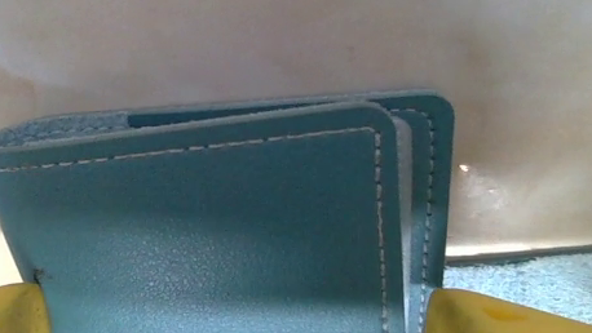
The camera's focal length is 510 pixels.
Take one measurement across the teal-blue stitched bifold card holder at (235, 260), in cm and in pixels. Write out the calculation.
Real size ≈ 8.0 cm
Edges: (16, 262), (442, 262)
Size in pixels = 442 − 16 = 426 px
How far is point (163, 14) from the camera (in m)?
0.087
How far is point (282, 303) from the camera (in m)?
0.089
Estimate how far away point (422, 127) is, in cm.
8.8
